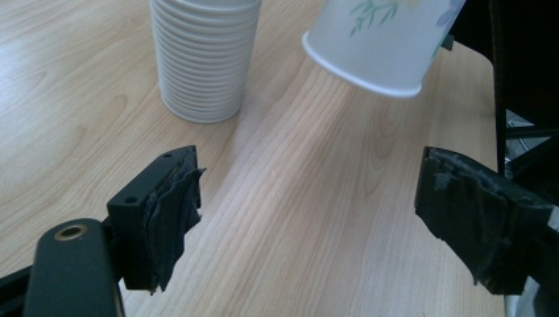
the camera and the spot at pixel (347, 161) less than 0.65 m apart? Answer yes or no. Yes
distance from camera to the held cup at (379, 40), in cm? 10.9 cm
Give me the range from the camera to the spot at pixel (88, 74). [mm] 245 mm
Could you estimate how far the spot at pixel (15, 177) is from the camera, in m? 0.186 m
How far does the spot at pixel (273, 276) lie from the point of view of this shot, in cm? 19.1 cm
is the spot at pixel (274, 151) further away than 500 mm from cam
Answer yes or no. No
